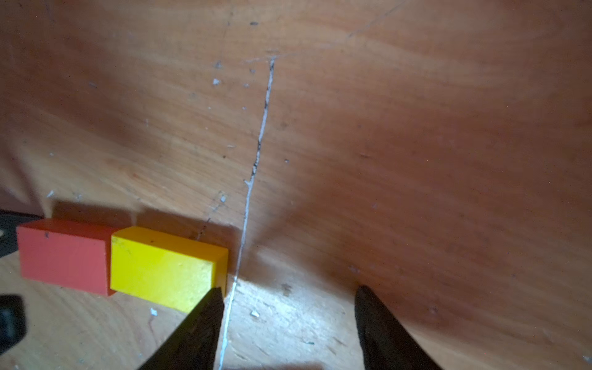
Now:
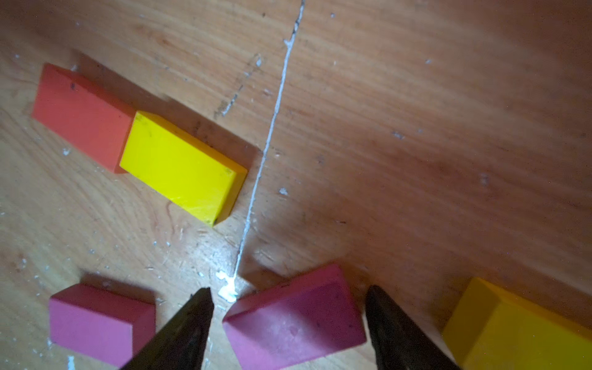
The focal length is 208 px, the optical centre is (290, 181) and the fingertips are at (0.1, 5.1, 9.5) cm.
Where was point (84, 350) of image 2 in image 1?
out of view
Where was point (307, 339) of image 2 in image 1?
out of view
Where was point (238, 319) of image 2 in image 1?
out of view
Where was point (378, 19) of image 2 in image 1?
[327, 166]
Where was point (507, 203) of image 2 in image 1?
[455, 332]
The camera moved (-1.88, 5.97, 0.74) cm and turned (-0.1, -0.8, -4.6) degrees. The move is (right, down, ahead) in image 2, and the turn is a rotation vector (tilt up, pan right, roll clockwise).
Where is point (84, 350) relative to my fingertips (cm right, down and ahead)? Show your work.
Match in image 1: out of view, so can't triangulate
Depth by eye ≈ 12.1 cm
Right of the camera ≈ -12.0 cm
Down from the camera ≈ 9.2 cm
From the fingertips = (right, down, depth) - fingertips = (-12.0, 9.2, 12.1) - (0.1, 5.1, 9.5) = (-12.1, 4.1, 2.6) cm
Would closing now pinch that exact spot? no
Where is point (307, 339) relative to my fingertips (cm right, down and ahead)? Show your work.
Match in image 1: out of view, so can't triangulate
Depth by eye ≈ 9.1 cm
Right of the camera ≈ 0.8 cm
Down from the camera ≈ 6.5 cm
From the fingertips = (right, down, depth) - fingertips = (0.8, 6.5, 9.1) - (0.1, 5.1, 9.5) = (0.7, 1.4, -0.4) cm
Would closing now pinch that exact spot? maybe
